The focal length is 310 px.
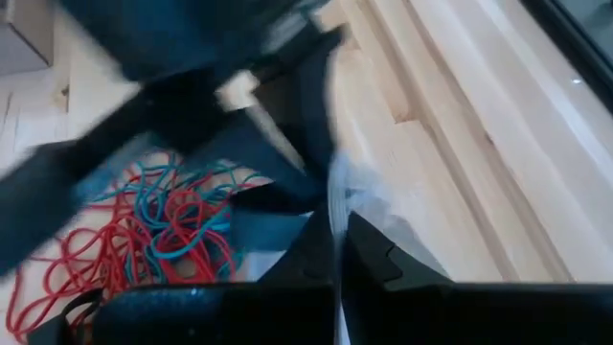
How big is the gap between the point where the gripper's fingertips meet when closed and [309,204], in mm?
25

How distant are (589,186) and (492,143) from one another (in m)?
0.092

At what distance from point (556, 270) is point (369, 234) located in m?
0.264

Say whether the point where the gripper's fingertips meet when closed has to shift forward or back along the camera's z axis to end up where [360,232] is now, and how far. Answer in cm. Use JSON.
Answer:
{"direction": "back", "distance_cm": 2.7}

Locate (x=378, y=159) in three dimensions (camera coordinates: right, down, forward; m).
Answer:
(0.069, -0.011, 0.290)

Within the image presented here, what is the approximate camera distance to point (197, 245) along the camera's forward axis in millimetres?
230

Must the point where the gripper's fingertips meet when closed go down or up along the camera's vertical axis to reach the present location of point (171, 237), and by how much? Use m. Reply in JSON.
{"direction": "down", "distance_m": 0.030}

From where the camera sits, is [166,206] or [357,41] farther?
[357,41]

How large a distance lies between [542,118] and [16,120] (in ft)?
1.698

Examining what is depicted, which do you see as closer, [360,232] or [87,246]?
[360,232]

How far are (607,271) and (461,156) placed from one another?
145 millimetres

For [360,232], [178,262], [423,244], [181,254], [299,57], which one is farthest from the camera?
[423,244]

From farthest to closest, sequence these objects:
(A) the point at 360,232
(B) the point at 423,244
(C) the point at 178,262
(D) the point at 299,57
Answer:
(B) the point at 423,244
(C) the point at 178,262
(D) the point at 299,57
(A) the point at 360,232

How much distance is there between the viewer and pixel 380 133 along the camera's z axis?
302 millimetres

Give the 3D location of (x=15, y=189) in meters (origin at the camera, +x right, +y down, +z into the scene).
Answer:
(-0.072, 0.004, 0.077)

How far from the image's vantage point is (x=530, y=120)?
0.315m

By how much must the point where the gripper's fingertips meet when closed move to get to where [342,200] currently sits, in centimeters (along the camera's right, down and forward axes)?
(0.4, -0.7, 1.1)

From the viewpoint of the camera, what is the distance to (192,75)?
0.318ft

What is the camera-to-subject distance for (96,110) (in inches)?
11.75

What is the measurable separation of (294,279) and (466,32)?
409 mm

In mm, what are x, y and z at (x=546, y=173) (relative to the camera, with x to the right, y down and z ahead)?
(228, 2, 290)

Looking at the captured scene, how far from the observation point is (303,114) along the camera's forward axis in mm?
118

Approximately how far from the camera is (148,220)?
0.237 metres

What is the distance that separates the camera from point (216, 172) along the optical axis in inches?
10.76

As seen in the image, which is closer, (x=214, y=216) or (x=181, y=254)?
(x=181, y=254)

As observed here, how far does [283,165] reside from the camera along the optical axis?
0.386ft
